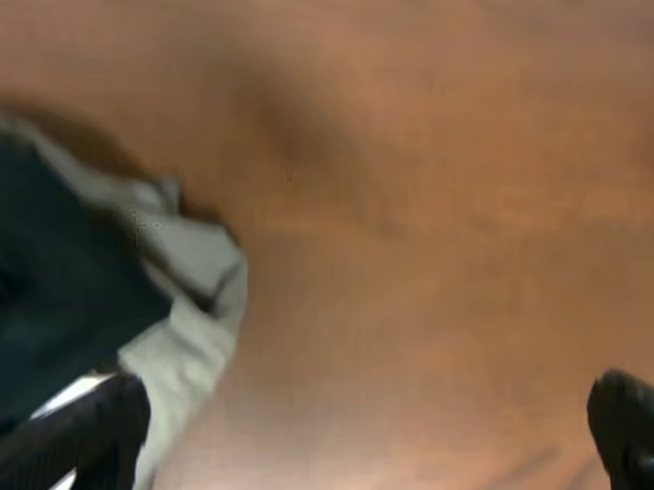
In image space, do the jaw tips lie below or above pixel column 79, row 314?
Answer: Below
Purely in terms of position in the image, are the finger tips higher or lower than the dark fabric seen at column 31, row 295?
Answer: Lower
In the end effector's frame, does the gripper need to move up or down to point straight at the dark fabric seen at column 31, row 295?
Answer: Down
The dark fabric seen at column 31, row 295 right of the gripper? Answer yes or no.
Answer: No
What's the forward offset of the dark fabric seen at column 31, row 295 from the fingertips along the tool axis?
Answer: ~0.108 meters
